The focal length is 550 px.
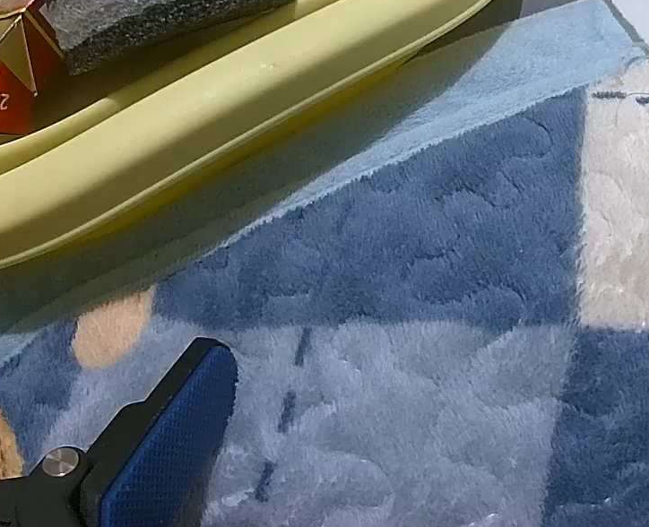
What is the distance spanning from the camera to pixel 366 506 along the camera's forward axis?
126 mm

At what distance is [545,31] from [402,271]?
0.124 meters

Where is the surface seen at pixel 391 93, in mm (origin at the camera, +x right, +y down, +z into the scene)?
(23, -60, 190)

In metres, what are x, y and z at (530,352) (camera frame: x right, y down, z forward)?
(0.053, 0.024, 0.138)

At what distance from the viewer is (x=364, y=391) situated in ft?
0.463

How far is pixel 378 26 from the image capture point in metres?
0.155

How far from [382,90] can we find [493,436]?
4.85 inches

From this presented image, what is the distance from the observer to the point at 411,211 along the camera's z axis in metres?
0.165

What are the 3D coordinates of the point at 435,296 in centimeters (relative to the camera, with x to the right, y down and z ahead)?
(3.0, 0.9, 15.0)

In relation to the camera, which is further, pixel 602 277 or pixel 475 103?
pixel 475 103

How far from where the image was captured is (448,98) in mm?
186

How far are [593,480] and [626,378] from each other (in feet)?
0.096

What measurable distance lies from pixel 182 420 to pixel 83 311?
0.261 feet

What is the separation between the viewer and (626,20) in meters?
0.198

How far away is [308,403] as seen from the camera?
5.59 inches

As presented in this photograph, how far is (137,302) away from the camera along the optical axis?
0.165 metres

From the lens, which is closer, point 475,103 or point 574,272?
point 574,272

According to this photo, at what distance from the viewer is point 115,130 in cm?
13.9

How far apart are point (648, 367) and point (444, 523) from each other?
0.221 ft

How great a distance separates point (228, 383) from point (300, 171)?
80 mm

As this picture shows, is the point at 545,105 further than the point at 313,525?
Yes
